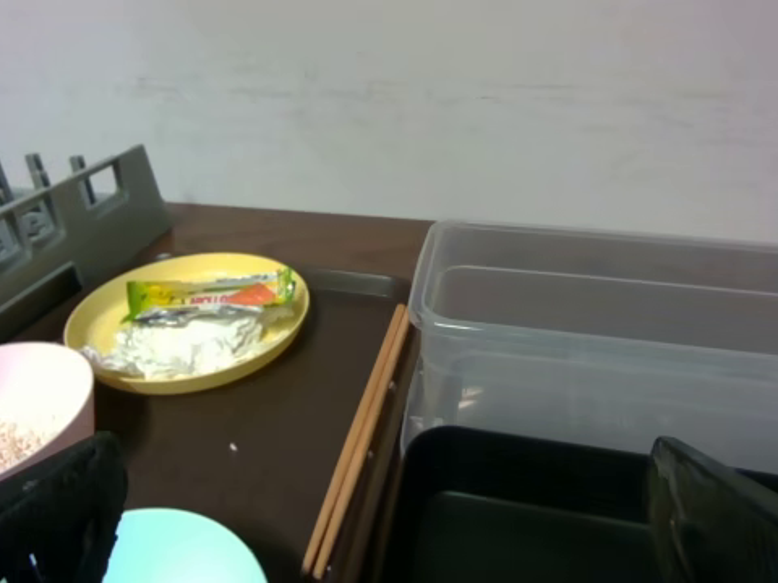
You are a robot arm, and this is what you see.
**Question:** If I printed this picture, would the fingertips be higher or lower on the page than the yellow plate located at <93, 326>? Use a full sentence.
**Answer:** The fingertips are lower in the picture.

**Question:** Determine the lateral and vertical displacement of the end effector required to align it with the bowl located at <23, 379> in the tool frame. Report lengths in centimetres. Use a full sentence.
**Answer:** Aligning the claw with the bowl located at <23, 379> in gripper coordinates takes 22.4 cm to the left and 11.7 cm down.

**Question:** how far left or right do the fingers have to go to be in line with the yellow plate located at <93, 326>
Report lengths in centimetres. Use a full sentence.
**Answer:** In the left-right direction, the yellow plate located at <93, 326> is displaced from the claw by 22.7 cm to the left.

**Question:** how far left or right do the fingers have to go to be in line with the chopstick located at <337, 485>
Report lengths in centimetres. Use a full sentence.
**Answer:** In the left-right direction, the chopstick located at <337, 485> is displaced from the claw by 2.3 cm to the left.

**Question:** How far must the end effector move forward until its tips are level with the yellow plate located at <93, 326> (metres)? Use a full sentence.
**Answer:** Measured along the approach axis, the fingertips are short of the yellow plate located at <93, 326> by 0.291 m.

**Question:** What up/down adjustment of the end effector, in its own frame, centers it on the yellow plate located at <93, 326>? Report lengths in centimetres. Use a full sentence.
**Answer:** The up/down move of the end effector in its own frame that lines it up with the yellow plate located at <93, 326> is 12.8 cm down.

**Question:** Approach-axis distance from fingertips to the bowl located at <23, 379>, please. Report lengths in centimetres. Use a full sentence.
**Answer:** Along where the gripper points, the separation between its tips and the bowl located at <23, 379> is 20.1 cm.

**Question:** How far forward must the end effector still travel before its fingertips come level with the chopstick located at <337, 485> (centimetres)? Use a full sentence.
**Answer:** The fingertips would come level with the chopstick located at <337, 485> after a forward move of 14.7 cm.

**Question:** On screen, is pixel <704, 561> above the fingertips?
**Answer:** No.

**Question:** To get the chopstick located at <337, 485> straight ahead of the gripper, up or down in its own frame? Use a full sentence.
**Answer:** For pointing at the chopstick located at <337, 485>, the required vertical shift in the gripper's frame is down.

